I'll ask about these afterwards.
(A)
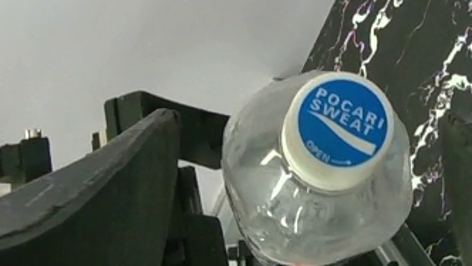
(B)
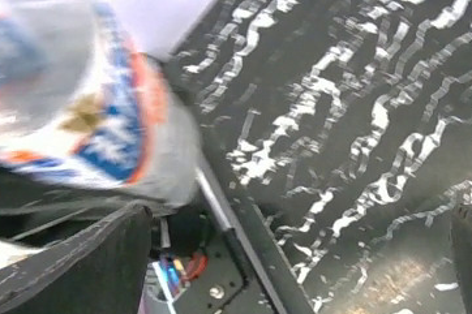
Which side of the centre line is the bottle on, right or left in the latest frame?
left
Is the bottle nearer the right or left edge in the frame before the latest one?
right
